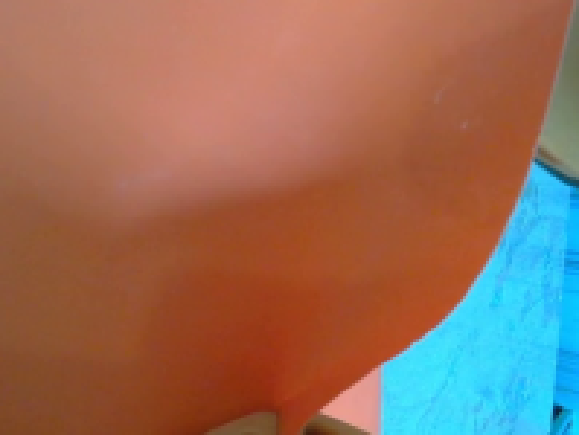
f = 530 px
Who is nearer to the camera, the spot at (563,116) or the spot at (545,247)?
the spot at (563,116)

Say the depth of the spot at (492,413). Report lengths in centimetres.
40.5 centimeters

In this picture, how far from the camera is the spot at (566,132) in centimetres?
12.2 centimeters

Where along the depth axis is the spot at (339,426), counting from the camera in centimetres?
8.1 centimeters

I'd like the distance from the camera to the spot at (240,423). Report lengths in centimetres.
8.3 centimeters

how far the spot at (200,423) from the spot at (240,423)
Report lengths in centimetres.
1.0 centimeters

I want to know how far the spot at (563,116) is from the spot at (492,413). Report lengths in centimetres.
34.5 centimeters

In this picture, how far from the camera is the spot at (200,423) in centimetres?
8.9 centimeters

